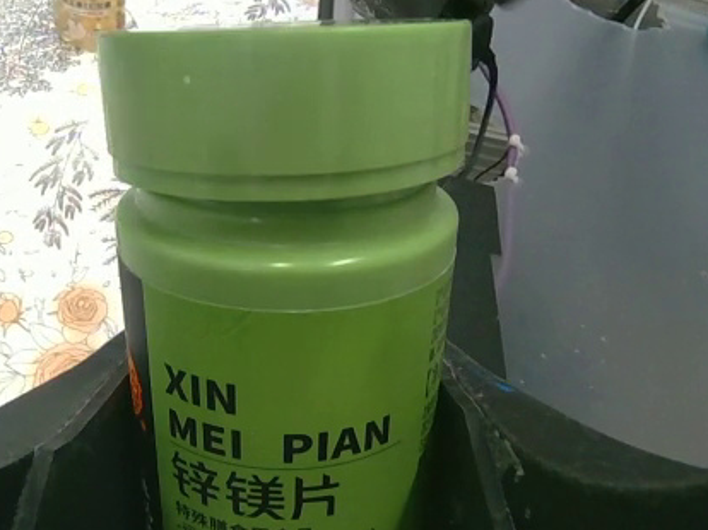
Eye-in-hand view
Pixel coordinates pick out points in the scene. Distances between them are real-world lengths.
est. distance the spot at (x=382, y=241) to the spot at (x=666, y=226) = 0.51 meters
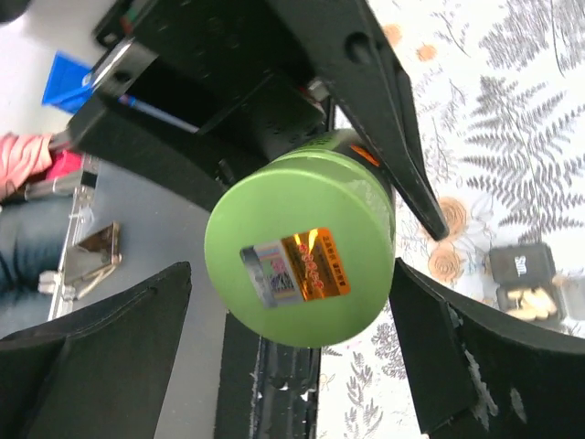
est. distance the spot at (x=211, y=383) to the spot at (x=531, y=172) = 0.39 meters
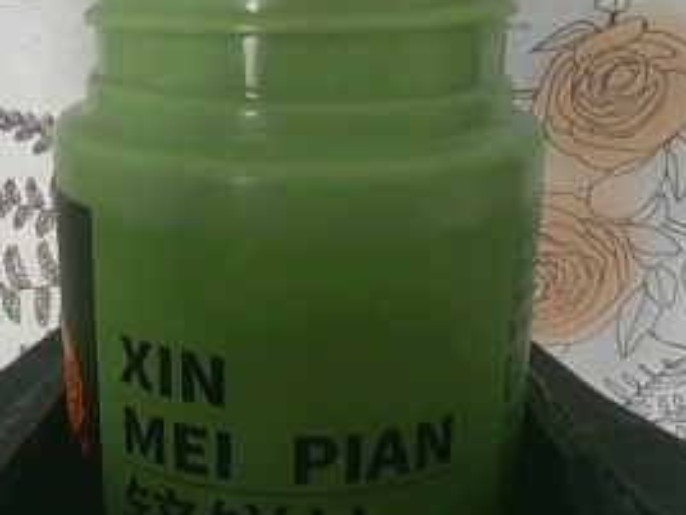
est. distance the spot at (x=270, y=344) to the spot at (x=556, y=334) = 0.12 meters
